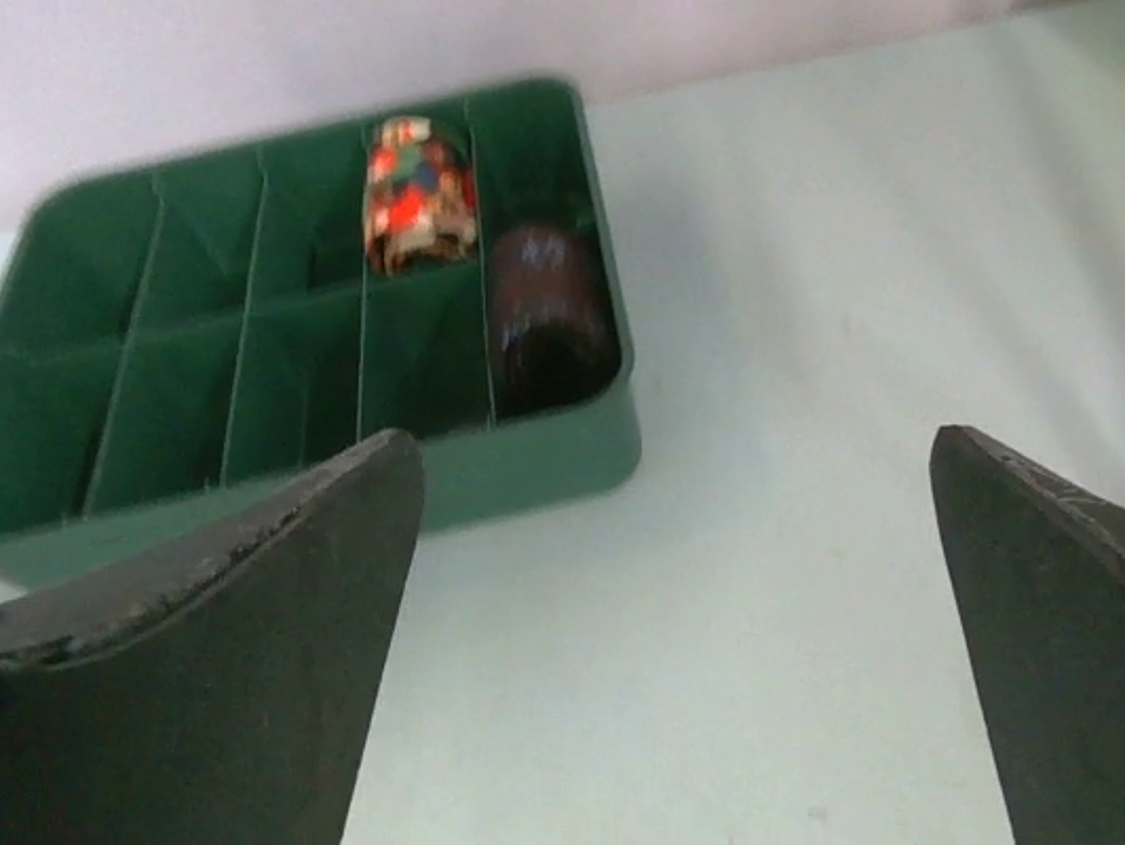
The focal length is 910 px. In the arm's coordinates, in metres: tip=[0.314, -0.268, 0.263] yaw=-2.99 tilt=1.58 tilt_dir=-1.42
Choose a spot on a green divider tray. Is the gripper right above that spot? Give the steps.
Green divider tray: at (199, 349)
Spot straight below the gripper: (745, 814)
Gap right in the picture: about -0.260 m
Gap up in the picture: about 0.204 m
Picture right, in the arm's axes = (cos(yaw), sin(yaw)) = (cos(-2.99), sin(-2.99)) = (-0.989, -0.151)
Picture up, in the arm's axes = (-sin(yaw), cos(yaw)) = (0.151, -0.989)
Move = gap right * picture right + gap up * picture up = -0.260 * (-0.989, -0.151) + 0.204 * (0.151, -0.989) = (0.288, -0.162) m
Goal = tip + move = (0.314, -0.268) + (0.288, -0.162) = (0.602, -0.430) m
Distance to move = sqrt(0.288^2 + (-0.162)^2) = 0.330 m
Lined up (within 0.02 m)? 0.330 >= 0.02, so no
